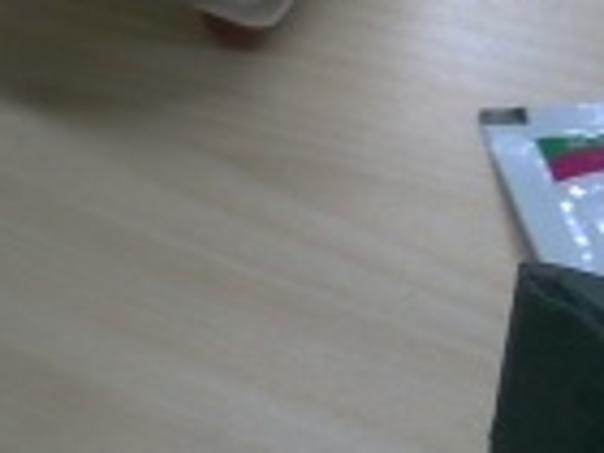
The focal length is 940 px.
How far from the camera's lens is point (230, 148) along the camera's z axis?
20.3 centimetres

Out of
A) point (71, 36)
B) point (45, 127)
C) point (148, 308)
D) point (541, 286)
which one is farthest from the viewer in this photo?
point (71, 36)

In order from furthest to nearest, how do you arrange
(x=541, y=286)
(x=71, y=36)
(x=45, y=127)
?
(x=71, y=36) > (x=45, y=127) > (x=541, y=286)

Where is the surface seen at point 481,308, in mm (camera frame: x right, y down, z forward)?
(31, 15, 181)

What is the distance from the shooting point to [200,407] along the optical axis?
0.162 meters

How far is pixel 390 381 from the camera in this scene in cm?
16.9

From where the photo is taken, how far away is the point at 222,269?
18.1 centimetres

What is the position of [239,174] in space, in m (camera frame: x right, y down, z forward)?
(-0.014, -0.011, 0.198)

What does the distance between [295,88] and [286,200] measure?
34mm

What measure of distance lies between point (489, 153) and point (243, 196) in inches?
2.04

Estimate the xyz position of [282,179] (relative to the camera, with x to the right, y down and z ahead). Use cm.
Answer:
(-0.5, -1.0, 19.8)

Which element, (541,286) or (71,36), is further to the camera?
(71,36)

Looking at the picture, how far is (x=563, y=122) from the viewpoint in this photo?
0.214m

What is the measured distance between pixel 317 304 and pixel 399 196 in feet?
0.105

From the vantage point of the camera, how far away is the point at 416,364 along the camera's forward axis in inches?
6.78

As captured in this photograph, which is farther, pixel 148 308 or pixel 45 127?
pixel 45 127

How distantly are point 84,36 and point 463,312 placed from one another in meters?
0.110

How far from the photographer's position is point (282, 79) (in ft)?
0.716

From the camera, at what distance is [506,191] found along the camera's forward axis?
201 mm

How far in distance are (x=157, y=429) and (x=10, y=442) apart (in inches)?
0.99

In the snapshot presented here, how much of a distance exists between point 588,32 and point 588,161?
4.5 centimetres

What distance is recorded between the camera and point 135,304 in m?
0.174
